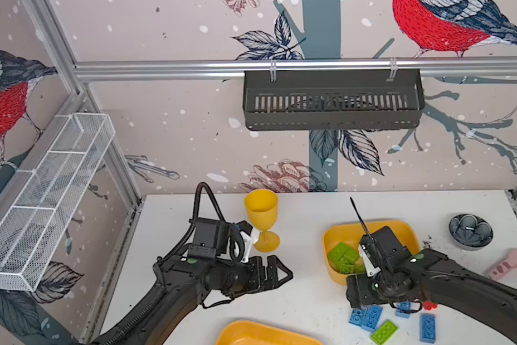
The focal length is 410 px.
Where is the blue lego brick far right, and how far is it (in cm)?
(427, 321), 94.6 cm
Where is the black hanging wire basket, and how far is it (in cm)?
(272, 102), 97.2 cm
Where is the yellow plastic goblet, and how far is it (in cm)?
(263, 203), 103.5 cm
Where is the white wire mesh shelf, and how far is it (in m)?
(74, 155), 0.909 m
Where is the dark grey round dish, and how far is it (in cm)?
(468, 229), 113.1 cm
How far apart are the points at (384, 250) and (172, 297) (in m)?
0.368
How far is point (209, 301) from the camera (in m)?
0.722
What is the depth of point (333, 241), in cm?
109.3
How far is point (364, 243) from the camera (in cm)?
75.7
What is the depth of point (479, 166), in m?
1.226
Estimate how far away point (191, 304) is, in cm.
61.3
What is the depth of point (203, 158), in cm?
120.8
